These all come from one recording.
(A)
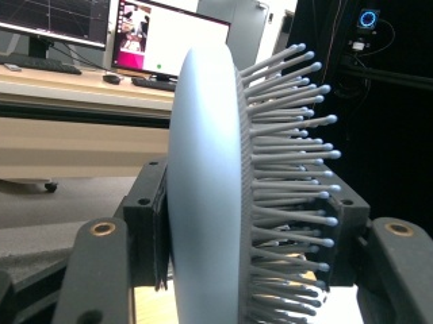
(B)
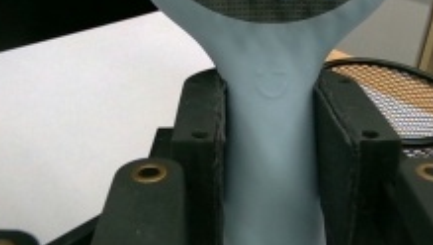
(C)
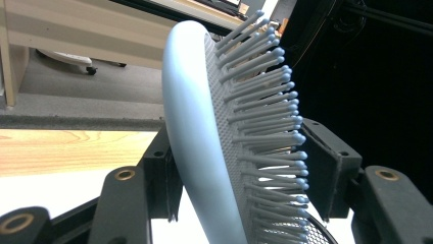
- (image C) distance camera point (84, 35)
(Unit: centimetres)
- Estimated at 105.2 centimeters.
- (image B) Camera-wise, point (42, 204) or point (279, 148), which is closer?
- That's point (279, 148).
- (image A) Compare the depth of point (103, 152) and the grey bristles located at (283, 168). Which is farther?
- Point (103, 152), I'd say.
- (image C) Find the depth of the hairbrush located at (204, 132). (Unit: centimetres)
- 6.8 centimeters.
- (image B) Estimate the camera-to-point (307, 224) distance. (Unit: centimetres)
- 9.4 centimeters.
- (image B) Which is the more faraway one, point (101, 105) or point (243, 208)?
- I'd go with point (101, 105).
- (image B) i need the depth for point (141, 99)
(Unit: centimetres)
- 40.4 centimeters, roughly.
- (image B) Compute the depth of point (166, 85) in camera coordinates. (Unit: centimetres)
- About 42.9 centimeters from the camera.
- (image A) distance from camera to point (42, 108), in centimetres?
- Depth: 81.4 centimeters.
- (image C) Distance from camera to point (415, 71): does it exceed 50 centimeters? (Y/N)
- Y
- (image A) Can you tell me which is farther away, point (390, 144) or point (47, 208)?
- Point (47, 208), it's more distant.
